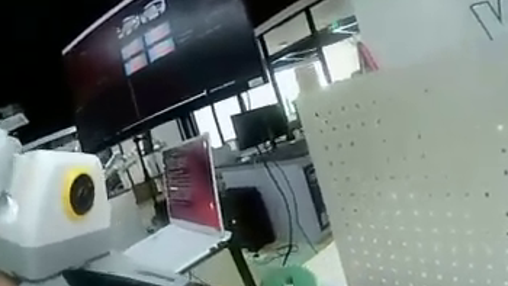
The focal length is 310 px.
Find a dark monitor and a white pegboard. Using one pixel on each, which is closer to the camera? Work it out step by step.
Dark monitor: at (259, 127), depth ≈ 305.3 cm
White pegboard: at (484, 201), depth ≈ 30.4 cm
Depths: 30.4 < 305.3
Closer to the camera: white pegboard
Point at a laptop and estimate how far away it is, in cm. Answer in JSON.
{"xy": [193, 235], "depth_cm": 77.6}
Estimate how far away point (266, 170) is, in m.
2.710
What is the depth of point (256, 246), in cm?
272.1
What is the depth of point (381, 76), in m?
0.354
